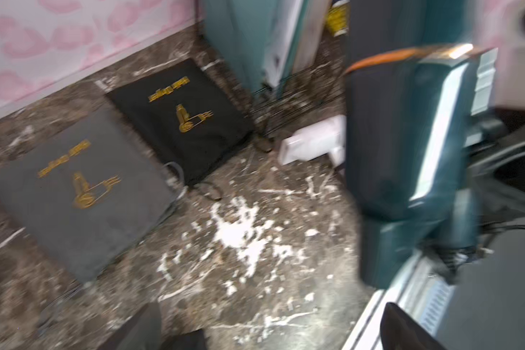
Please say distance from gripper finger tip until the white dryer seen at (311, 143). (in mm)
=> Roughly 414 millimetres.
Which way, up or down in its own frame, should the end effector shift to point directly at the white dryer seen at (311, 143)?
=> Down.
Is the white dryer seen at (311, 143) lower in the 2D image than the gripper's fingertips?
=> No.
